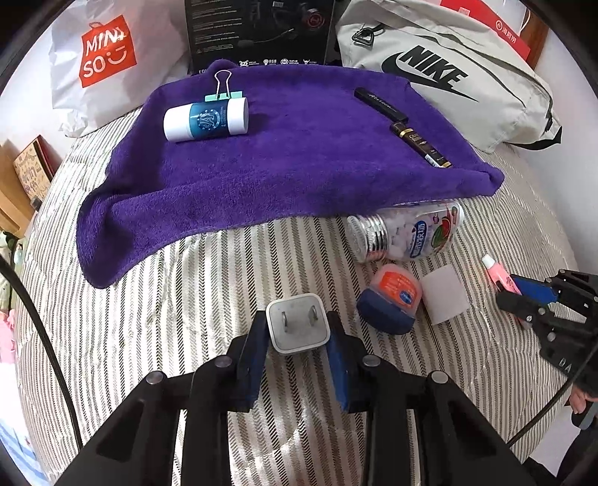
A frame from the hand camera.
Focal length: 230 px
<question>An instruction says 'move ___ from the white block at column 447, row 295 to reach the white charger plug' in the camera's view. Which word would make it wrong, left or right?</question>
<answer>right</answer>
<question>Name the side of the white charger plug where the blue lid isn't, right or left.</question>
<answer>left</answer>
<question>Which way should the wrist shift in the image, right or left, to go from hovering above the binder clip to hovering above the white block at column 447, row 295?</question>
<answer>right</answer>
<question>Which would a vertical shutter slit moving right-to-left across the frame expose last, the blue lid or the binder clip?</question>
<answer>the binder clip</answer>
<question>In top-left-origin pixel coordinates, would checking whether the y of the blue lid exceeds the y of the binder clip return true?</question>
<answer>yes</answer>
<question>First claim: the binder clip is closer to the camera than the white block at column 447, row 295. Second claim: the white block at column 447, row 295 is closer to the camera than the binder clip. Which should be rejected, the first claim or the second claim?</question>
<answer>the first claim</answer>
